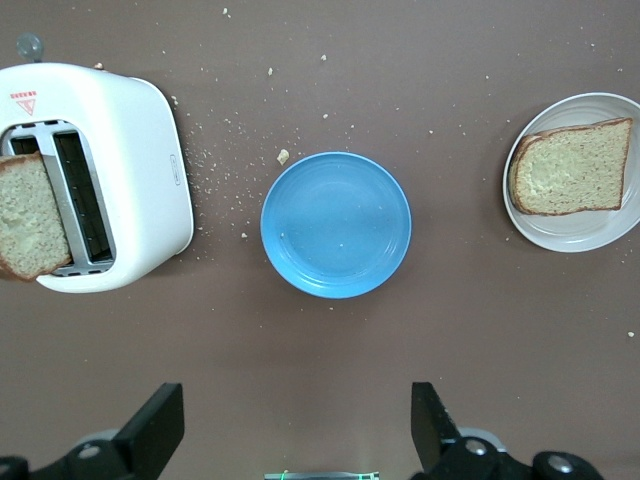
Tell me the distance from the camera to the surface at 306,289.
Approx. 537 mm.

Find the depth of the surface at 208,306.
Approx. 575 mm.

How far away does the surface at 151,66 sit from the point where this was shot?
Approx. 486 mm.

What's the z-distance of the surface at 594,121 from the camera?
Approx. 478 mm.

What distance separates the surface at 303,426 from the camera?
Approx. 628 mm.

Quick check: how far is the surface at 594,121 from the surface at 306,289?
Approx. 425 mm.

